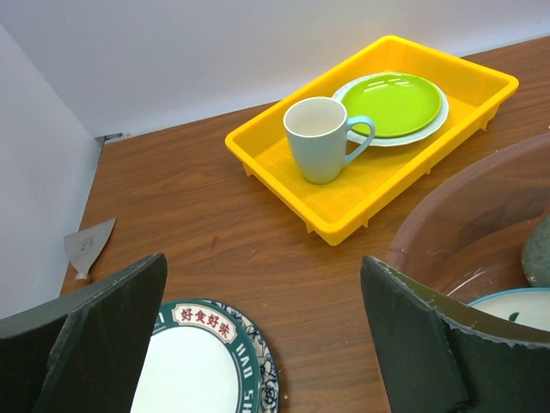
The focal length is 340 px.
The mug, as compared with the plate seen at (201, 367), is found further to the right in the image.
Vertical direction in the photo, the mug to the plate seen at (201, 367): down.
